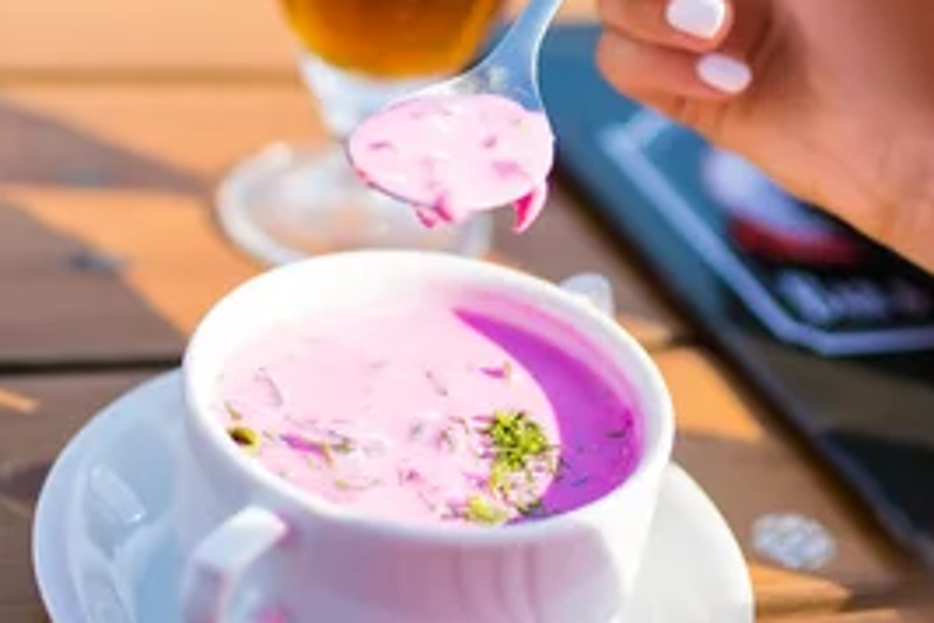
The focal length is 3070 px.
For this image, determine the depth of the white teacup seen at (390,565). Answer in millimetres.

Roughly 652 mm

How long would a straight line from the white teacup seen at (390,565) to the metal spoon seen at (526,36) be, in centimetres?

Roughly 19.9 cm

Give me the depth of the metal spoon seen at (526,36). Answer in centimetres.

Roughly 80.9 cm

